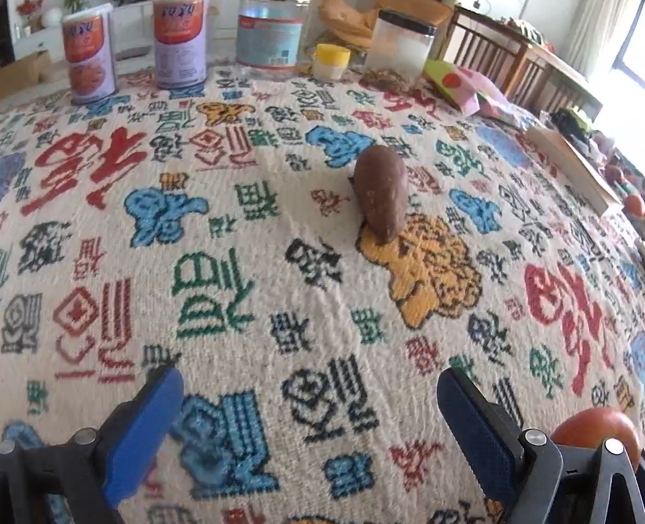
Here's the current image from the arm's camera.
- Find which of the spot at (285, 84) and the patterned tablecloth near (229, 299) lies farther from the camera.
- The spot at (285, 84).
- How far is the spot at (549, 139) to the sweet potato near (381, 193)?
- Approx. 44.8 cm.
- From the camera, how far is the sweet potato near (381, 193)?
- Approx. 20.1 cm.
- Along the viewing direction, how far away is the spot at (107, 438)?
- Approx. 5.9 cm.
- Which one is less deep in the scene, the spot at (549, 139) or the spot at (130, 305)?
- The spot at (130, 305).
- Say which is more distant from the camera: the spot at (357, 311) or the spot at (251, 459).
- The spot at (357, 311).
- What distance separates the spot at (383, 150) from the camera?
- Approx. 21.8 cm.
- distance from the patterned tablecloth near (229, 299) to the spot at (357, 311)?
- Approx. 7.0 cm.
